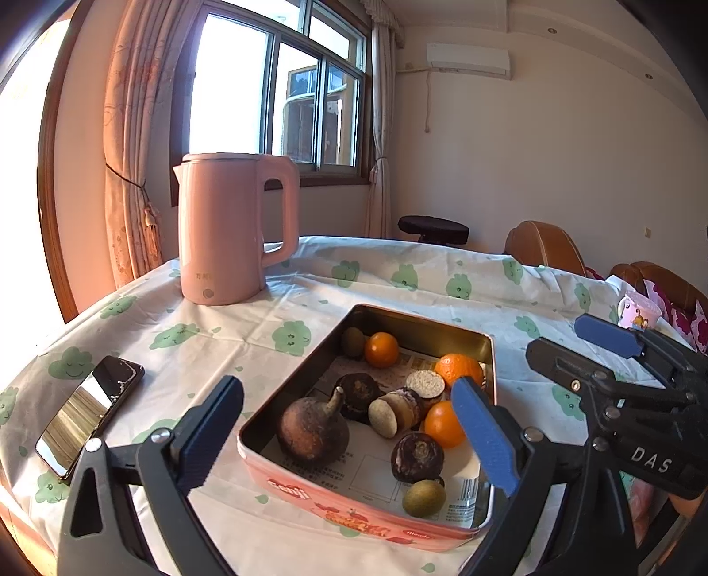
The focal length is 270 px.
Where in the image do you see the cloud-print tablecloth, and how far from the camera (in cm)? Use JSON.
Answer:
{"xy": [248, 337], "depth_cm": 29.1}

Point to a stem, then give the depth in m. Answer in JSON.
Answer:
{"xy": [336, 401], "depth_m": 0.158}

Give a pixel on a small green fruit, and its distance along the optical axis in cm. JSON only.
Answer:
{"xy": [353, 342], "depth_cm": 26.4}

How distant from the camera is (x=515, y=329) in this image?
0.338m

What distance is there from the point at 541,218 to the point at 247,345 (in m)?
2.631

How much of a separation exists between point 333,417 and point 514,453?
4.67 inches

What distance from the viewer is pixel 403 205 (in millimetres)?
2484

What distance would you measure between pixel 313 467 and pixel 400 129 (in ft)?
9.075

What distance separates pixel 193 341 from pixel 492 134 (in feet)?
8.737

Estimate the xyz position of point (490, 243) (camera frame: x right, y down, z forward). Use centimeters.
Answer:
(135.2, -56.1, 224.4)

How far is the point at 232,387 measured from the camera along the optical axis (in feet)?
0.317

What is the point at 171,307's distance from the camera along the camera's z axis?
0.341 metres

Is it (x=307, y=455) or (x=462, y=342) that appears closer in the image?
(x=307, y=455)

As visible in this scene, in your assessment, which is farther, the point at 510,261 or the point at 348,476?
the point at 510,261

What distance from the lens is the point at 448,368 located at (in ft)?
0.696

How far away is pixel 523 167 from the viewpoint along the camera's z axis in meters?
1.814

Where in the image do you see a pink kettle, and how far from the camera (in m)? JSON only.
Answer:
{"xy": [230, 231], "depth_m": 0.333}

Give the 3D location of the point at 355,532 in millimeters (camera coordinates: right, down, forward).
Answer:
(6, 137, 119)

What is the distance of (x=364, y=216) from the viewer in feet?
7.673

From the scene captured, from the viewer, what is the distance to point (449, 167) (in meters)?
2.149

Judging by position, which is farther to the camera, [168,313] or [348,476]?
[168,313]

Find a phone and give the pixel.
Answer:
(91, 412)
